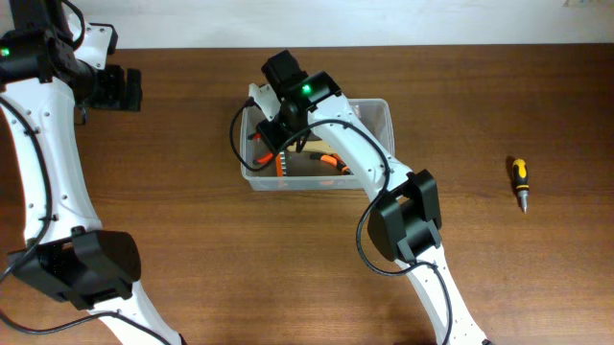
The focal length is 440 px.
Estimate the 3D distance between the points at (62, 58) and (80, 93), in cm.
10.6
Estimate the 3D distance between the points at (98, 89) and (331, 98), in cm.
34.2
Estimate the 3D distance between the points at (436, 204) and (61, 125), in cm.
47.6
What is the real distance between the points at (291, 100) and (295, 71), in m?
0.081
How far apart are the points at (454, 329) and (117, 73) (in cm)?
63.7
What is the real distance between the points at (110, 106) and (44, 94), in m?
0.190
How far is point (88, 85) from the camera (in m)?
0.608
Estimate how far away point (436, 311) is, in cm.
65.1
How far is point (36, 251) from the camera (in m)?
0.442
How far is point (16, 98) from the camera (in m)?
0.468
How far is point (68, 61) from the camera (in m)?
0.517
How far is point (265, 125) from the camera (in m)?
0.821
